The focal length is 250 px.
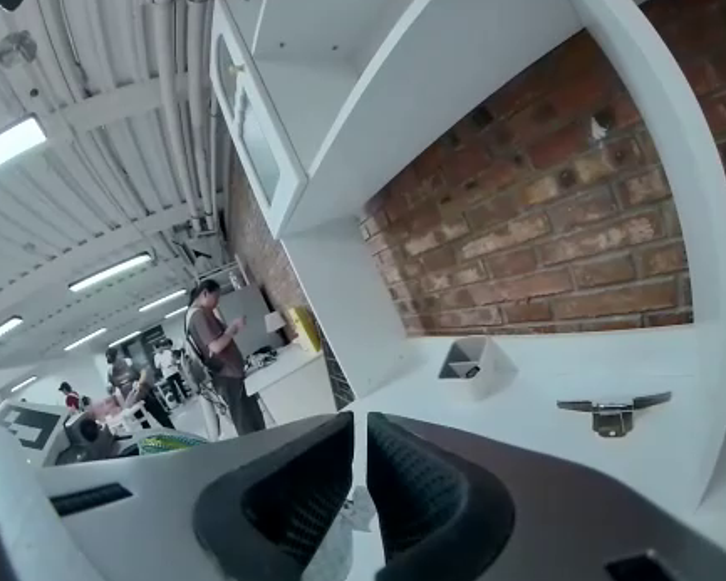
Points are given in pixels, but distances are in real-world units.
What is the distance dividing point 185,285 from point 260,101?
169.49 inches

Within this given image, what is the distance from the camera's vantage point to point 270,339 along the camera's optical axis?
256.2 cm

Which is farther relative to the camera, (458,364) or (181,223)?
(181,223)

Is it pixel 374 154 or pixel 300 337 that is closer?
pixel 374 154

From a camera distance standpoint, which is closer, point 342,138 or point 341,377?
point 342,138

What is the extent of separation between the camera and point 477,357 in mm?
544

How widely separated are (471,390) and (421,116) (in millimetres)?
486

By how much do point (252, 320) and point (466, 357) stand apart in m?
2.427

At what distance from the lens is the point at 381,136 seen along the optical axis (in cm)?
35.5

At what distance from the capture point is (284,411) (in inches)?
54.98

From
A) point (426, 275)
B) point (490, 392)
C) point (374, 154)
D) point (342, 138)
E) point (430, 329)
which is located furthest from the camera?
point (430, 329)

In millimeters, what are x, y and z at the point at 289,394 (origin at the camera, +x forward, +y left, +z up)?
(1421, 442, -624)

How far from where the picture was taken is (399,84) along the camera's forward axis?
0.241 metres

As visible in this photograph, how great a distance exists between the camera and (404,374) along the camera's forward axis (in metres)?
0.722

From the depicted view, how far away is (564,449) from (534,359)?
205mm

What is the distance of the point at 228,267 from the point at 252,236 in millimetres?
1115

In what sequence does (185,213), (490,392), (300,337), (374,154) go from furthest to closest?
(185,213), (300,337), (490,392), (374,154)

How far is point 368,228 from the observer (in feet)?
2.788

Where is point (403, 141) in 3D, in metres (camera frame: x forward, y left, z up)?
(0.401, -0.070, 0.259)

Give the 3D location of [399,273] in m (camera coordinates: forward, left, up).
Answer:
(0.814, -0.120, 0.055)

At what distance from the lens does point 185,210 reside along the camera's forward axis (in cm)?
290.5

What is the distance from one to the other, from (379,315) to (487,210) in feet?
1.376

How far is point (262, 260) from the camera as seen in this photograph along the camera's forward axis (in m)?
2.341
